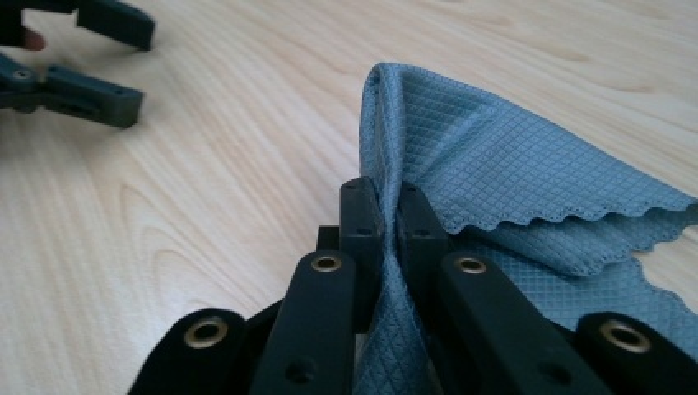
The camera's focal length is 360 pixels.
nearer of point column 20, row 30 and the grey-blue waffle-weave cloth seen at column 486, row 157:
the grey-blue waffle-weave cloth seen at column 486, row 157
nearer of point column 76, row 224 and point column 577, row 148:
point column 577, row 148
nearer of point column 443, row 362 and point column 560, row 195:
point column 443, row 362
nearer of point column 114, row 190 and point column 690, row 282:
point column 690, row 282
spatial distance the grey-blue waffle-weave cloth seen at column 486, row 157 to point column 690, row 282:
8.6cm
